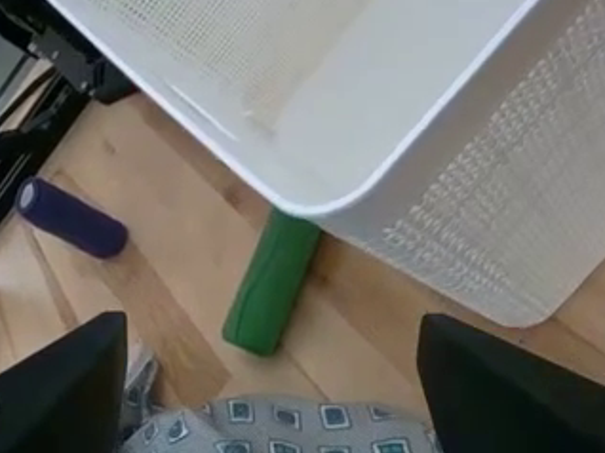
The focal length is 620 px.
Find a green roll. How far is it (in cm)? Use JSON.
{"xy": [271, 282], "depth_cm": 42.0}
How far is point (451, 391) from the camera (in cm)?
9.3
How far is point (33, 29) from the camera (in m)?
0.665
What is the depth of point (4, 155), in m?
0.724
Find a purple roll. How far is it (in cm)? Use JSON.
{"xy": [73, 219], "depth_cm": 54.0}
